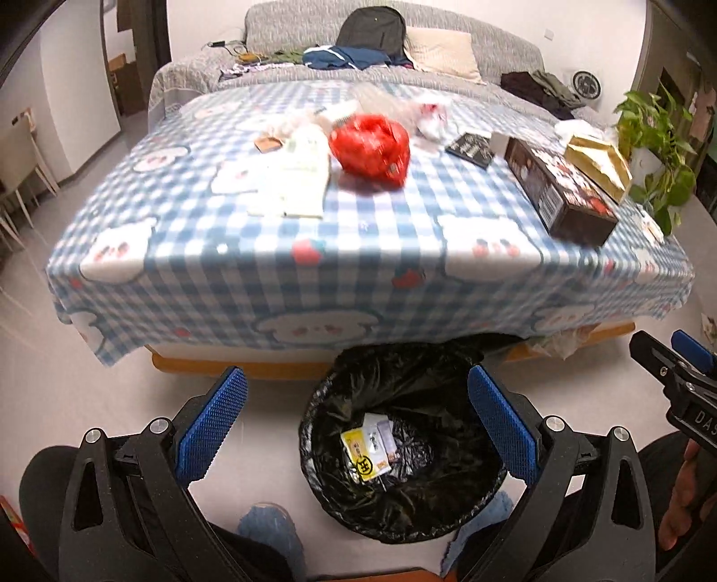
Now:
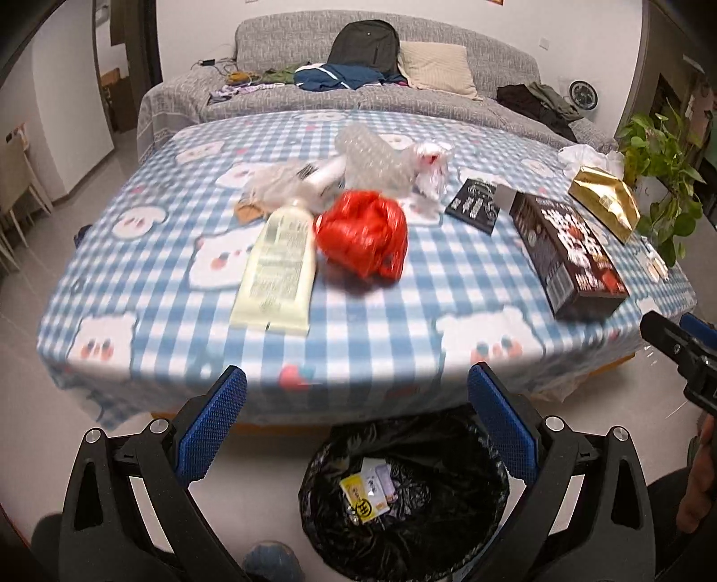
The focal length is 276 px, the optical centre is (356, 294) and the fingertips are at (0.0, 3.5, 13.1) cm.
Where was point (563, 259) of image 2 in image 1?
[552, 182]
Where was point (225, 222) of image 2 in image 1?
[245, 151]
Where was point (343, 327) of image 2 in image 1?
[354, 214]
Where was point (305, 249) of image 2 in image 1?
[321, 159]
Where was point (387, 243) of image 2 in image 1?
[393, 149]
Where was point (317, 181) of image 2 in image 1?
[331, 115]
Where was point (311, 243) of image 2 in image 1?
[326, 156]
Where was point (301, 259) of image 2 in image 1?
[317, 166]
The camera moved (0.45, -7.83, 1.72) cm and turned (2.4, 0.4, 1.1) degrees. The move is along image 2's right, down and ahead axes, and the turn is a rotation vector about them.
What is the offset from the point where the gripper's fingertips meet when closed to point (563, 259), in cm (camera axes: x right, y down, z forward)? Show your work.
In image 1: (552, 182)
Lens distortion: too large to triangulate
Estimated depth ~ 20.1 cm
Right of the camera ~ 19.2 cm
Down from the camera ~ -3.2 cm
From the fingertips = (right, down, depth) - fingertips = (19.2, -3.2, 20.1) - (0.0, 3.5, 13.1) = (19.2, -6.7, 7.0) cm
Between the fingers? no
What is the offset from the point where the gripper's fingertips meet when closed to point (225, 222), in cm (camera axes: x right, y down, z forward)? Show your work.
In image 1: (245, 151)
Lens distortion: too large to triangulate
Estimated depth ~ 26.6 cm
Right of the camera ~ -14.1 cm
Down from the camera ~ -7.7 cm
From the fingertips = (right, down, depth) - fingertips = (-14.1, -7.7, 26.6) - (0.0, 3.5, 13.1) = (-14.1, -11.2, 13.5) cm
Between the fingers? no
